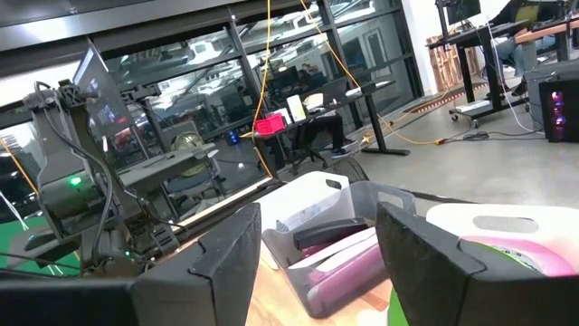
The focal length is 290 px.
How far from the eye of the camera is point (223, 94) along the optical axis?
4.00 meters

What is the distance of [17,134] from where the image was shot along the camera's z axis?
312.9 centimetres

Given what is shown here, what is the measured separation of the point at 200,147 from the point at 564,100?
2671mm

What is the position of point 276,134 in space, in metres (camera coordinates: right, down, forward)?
(-0.160, -0.251, 2.523)

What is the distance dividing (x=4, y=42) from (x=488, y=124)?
5.00 meters

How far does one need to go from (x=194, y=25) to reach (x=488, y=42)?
331.4 centimetres

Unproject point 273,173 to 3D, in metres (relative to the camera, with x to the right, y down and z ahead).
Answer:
(-0.211, 0.094, 2.910)

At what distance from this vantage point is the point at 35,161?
10.522 ft

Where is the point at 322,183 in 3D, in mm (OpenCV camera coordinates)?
(57, 41, 613)

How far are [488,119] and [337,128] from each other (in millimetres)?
1732

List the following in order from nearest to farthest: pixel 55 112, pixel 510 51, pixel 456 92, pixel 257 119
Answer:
pixel 55 112
pixel 257 119
pixel 510 51
pixel 456 92

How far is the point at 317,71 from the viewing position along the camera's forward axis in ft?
14.53

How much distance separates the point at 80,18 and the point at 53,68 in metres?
0.62

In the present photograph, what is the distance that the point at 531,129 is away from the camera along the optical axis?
2.70 metres

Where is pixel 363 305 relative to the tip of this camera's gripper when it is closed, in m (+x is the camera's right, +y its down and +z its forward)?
(0.071, 0.152, 0.242)

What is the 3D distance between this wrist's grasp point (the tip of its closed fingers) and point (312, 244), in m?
0.34

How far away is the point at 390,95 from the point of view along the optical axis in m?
5.12

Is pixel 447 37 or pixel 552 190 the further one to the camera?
pixel 447 37

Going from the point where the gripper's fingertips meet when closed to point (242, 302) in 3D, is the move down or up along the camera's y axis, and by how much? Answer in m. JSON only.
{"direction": "down", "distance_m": 0.020}

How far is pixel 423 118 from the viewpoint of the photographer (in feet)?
14.04

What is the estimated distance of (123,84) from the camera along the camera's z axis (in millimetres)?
3498

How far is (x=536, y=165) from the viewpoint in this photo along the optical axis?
2140 millimetres

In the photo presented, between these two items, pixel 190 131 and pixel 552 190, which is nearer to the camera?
pixel 552 190

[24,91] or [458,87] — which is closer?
[24,91]

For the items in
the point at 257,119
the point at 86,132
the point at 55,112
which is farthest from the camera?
the point at 257,119

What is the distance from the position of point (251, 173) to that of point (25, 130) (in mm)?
2592

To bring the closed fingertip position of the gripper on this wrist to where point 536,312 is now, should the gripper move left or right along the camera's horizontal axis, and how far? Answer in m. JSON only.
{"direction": "right", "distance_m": 0.027}
